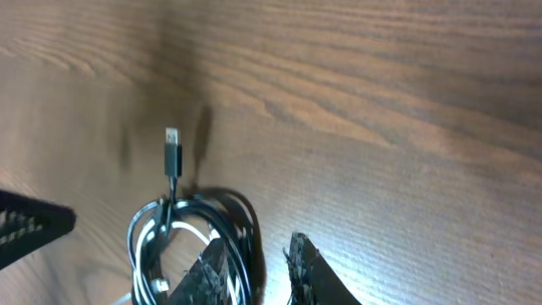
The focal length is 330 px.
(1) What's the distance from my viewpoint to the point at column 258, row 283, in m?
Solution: approx. 0.246 meters
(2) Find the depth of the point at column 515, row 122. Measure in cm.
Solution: approx. 18.9 centimeters
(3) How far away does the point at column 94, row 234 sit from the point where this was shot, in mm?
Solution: approx. 341 millimeters
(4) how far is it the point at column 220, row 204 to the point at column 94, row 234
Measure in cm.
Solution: approx. 17.1 centimeters
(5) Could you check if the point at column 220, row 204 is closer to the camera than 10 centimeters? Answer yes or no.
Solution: no
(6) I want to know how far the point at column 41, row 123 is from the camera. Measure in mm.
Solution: approx. 420 millimeters
